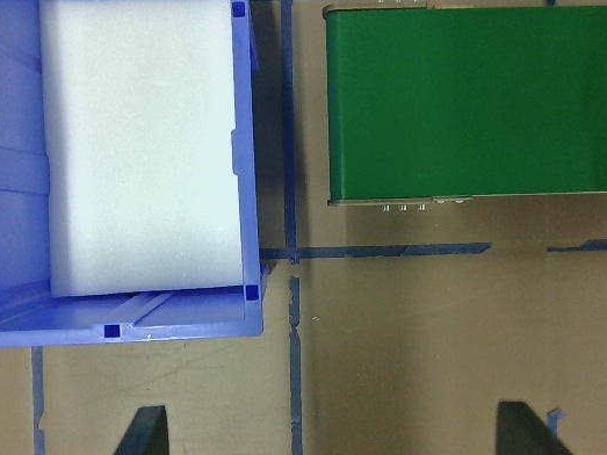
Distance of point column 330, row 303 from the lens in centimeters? Approximately 49.6cm
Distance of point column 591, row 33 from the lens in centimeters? Approximately 42.6cm
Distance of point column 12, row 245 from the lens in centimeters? Approximately 39.9cm
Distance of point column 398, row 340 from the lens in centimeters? Approximately 49.8cm
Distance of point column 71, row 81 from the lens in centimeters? Approximately 44.9cm
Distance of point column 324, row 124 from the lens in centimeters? Approximately 49.2cm
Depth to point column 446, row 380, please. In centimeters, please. Approximately 50.0cm
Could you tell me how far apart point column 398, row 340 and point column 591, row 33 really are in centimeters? Approximately 30.1cm
